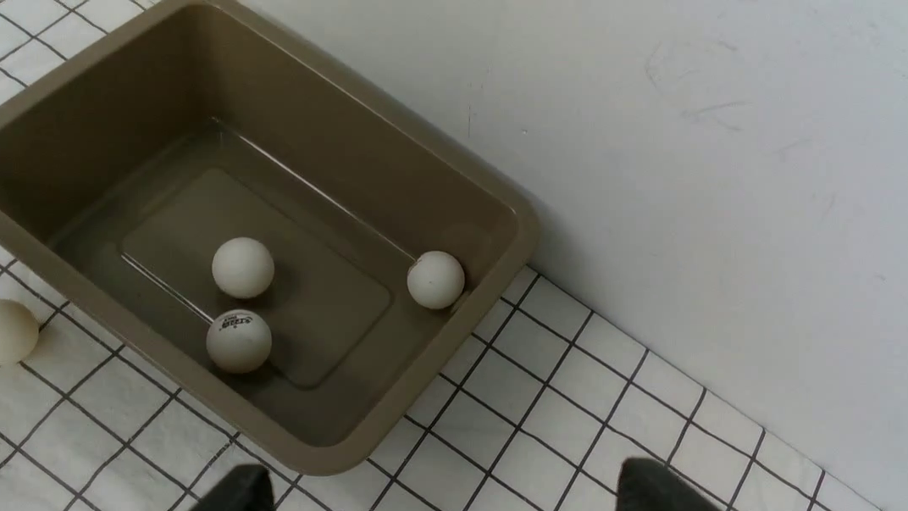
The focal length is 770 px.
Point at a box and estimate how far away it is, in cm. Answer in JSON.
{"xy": [119, 109], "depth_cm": 52.6}
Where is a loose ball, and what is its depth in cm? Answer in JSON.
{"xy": [2, 331], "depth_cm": 46.5}
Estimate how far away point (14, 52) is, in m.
0.601
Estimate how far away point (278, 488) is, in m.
0.473
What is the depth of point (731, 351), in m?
0.520
